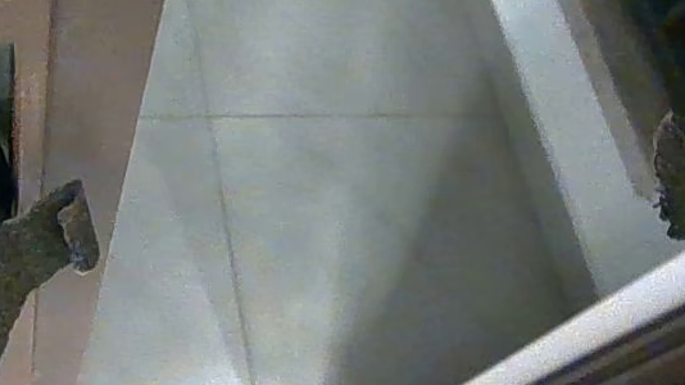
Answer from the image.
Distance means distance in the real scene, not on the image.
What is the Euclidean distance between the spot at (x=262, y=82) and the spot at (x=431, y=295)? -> About 0.47 metres.
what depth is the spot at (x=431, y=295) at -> About 1.41 metres.
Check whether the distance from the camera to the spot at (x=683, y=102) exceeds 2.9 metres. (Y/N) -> N.
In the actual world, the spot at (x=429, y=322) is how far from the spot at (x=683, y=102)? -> About 0.52 metres.
